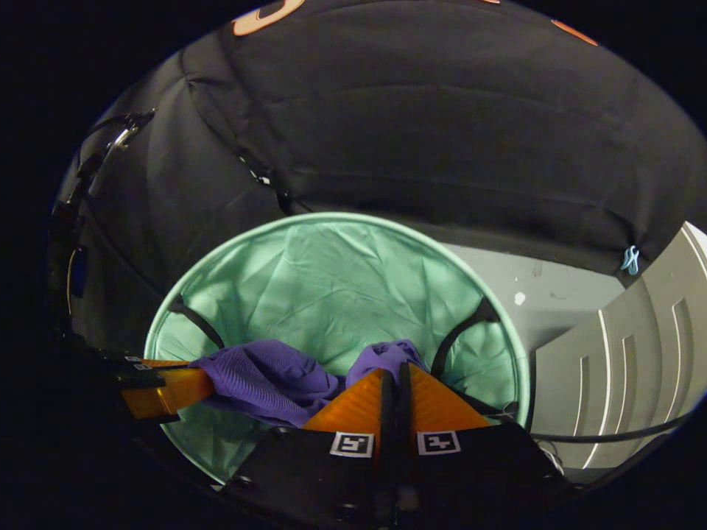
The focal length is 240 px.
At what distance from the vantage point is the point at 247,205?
829 millimetres

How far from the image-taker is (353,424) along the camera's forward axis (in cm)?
7.9

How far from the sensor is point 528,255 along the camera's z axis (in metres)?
0.75

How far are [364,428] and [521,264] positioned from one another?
3.065 ft

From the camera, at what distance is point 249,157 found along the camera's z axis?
76.2cm

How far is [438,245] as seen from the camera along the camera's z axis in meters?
0.22

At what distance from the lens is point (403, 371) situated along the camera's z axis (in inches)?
4.89

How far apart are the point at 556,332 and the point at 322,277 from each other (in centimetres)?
79.4

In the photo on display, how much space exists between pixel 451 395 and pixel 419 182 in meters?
0.73

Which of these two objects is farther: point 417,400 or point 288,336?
point 288,336

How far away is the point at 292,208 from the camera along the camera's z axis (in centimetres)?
100.2

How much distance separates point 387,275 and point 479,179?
541 millimetres

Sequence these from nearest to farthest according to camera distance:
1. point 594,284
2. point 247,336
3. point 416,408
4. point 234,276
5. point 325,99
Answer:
1. point 416,408
2. point 234,276
3. point 247,336
4. point 325,99
5. point 594,284

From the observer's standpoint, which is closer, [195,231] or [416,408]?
[416,408]

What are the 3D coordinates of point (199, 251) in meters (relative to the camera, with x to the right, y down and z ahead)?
(-0.572, -0.059, 0.731)

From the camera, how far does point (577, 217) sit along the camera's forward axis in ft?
1.74

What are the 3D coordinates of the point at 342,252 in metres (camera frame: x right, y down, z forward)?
(-0.015, -0.018, 0.303)

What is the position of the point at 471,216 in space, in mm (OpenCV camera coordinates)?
(413, -202, 746)

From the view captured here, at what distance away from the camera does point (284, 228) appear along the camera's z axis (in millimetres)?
276

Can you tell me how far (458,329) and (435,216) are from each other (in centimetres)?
69.3

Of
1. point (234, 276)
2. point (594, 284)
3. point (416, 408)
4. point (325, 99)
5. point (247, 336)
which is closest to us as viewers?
point (416, 408)

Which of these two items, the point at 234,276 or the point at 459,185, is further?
the point at 459,185

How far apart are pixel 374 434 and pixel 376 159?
0.75 m
